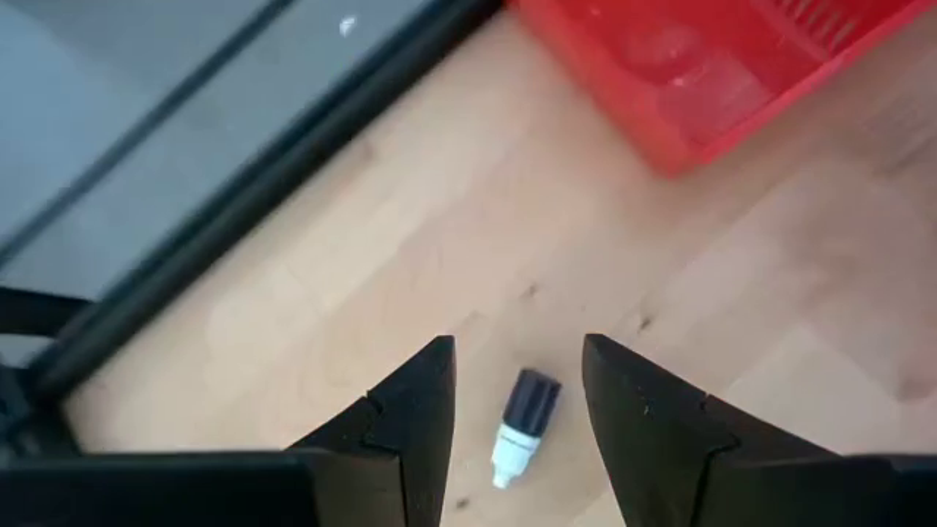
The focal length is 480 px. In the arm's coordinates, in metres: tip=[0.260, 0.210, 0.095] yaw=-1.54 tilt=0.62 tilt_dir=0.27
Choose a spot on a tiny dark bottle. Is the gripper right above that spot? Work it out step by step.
Tiny dark bottle: at (523, 425)
Going straight down, the gripper lands at: (535, 368)
Error right in the picture ≈ -0.005 m
Error up in the picture ≈ -0.022 m
Picture right, in the arm's axes = (cos(yaw), sin(yaw)) = (cos(-1.54), sin(-1.54)) = (0.031, -1.000)
Picture up, in the arm's axes = (-sin(yaw), cos(yaw)) = (1.000, 0.031)
Move = error right × picture right + error up × picture up = -0.005 × (0.031, -1.000) + (-0.022) × (1.000, 0.031) = (-0.022, 0.004) m
New position = tip + move = (0.260, 0.210) + (-0.022, 0.004) = (0.238, 0.214) m
Distance to move = √((-0.022)² + 0.004²) = 0.022 m
Lined up (within 0.02 m)? 0.022 ≥ 0.02, so no
